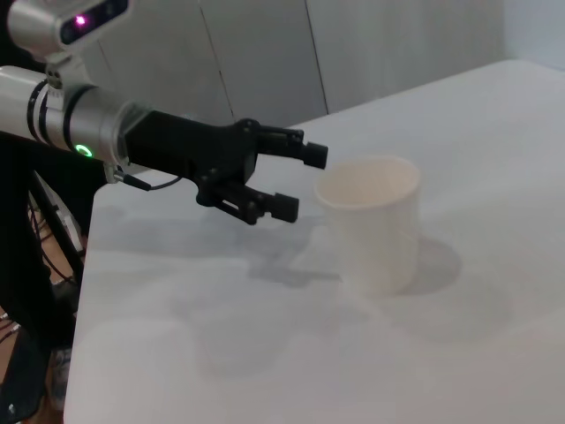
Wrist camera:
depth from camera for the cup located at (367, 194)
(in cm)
about 39.9 centimeters

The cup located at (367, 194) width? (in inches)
about 2.3 inches

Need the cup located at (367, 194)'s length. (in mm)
about 99 millimeters

